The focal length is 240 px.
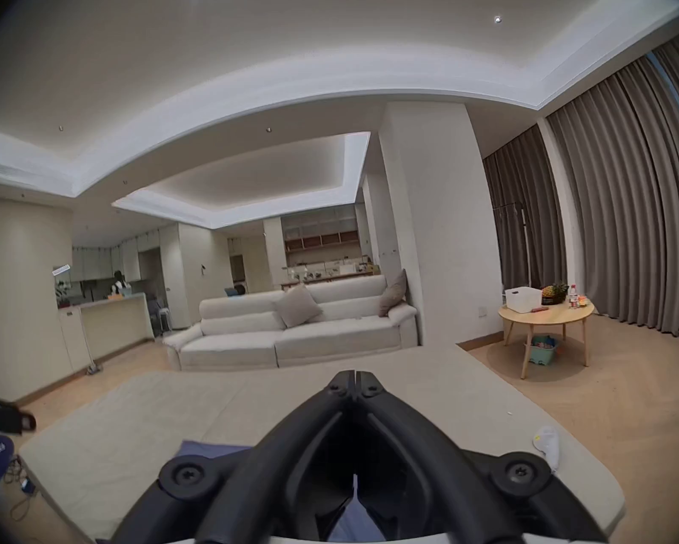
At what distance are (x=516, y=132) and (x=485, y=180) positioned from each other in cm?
156.9

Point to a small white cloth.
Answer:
(547, 442)

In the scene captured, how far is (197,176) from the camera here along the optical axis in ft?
10.822

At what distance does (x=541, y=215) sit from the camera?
7.869ft

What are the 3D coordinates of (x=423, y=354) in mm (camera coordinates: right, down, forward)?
(406, 405, 1094)

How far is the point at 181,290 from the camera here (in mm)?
4631

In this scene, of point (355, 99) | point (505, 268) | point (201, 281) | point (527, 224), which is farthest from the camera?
point (201, 281)

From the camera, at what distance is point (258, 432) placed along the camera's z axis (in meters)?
0.654

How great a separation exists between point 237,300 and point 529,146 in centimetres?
431.0

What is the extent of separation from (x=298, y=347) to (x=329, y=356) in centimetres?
29.3

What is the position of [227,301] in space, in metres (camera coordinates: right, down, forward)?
(-1.382, 0.358, 2.776)

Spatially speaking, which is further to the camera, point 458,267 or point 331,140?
point 331,140

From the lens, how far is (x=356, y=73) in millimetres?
1684

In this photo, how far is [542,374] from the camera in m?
1.196

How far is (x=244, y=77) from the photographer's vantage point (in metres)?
1.611

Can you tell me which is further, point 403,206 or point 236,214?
point 236,214

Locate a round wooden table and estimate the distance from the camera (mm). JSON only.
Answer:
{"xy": [544, 317], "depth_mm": 1222}

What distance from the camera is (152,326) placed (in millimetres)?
4172

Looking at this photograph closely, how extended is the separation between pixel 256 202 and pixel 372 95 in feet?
14.502
